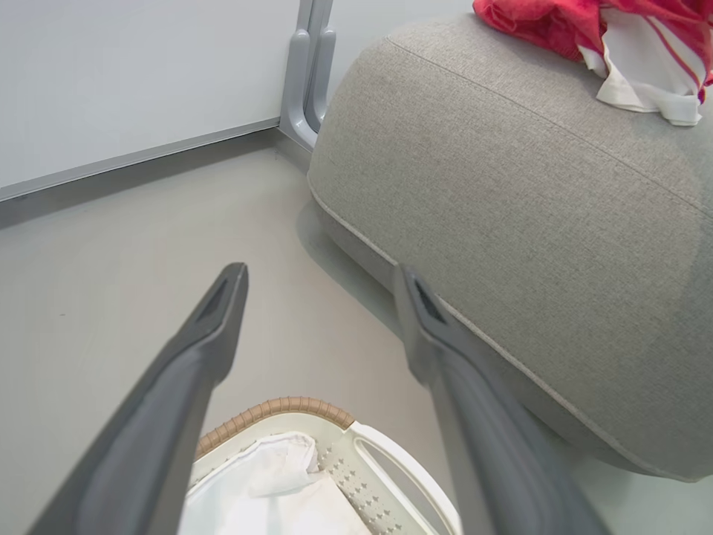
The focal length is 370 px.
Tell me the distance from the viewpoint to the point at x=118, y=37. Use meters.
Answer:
0.39 meters.
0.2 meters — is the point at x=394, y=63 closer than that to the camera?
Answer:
nope
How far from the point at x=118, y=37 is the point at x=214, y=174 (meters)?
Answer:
That's roughly 0.27 meters.
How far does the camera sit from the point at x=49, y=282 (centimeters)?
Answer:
Looks like 41 centimeters.
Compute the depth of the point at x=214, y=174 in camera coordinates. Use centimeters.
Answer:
Somewhere near 64 centimeters.
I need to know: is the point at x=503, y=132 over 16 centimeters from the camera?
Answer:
yep
